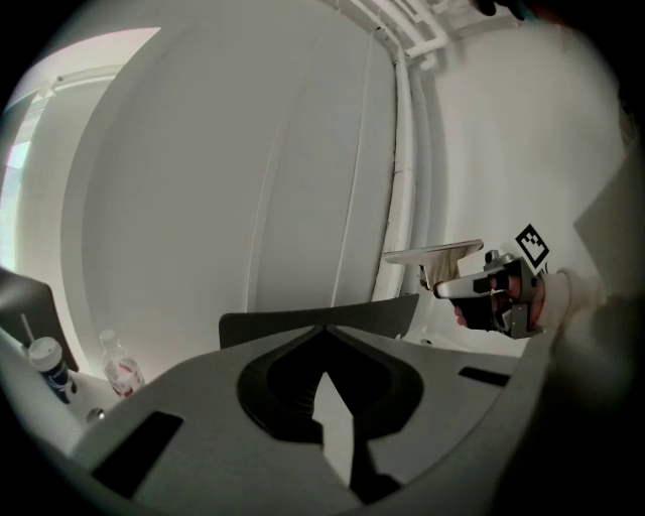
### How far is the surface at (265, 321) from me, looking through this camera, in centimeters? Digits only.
28.0

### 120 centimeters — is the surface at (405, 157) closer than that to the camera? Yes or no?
yes

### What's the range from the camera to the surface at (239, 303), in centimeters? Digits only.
35.7

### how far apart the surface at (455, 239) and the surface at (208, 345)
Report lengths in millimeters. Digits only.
1235

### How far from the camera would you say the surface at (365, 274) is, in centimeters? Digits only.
62.5

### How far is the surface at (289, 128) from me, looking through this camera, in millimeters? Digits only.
349

